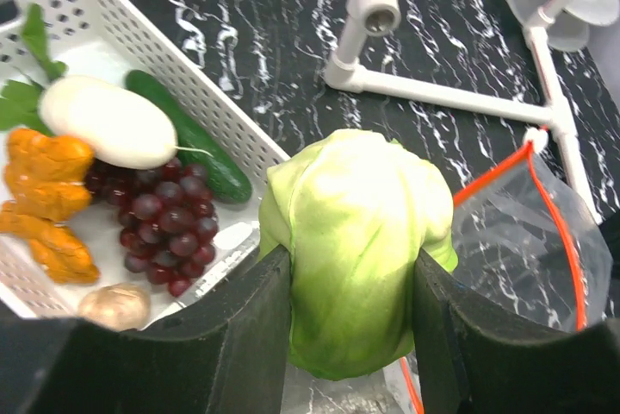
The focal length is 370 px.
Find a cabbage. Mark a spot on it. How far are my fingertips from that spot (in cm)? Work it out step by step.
Where the fingertips would meet: pixel (351, 255), depth ~ 14.9 cm
Cabbage: pixel (357, 204), depth ~ 11.6 cm
Ahead = object depth - fingertip depth = 11.6 - 14.9 = -3.3 cm
Right of the fingertips ~ 0.2 cm
Down from the fingertips ~ -1.9 cm
Distance = sqrt(ahead**2 + right**2 + down**2) = sqrt((-3.3)**2 + 0.2**2 + (-1.9)**2) = 3.8 cm
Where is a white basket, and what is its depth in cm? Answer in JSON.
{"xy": [107, 42], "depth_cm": 34.1}
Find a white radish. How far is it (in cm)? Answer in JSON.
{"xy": [91, 111], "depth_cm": 24.4}
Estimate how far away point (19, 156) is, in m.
0.239
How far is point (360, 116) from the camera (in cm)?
46.6
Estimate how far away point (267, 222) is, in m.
0.135
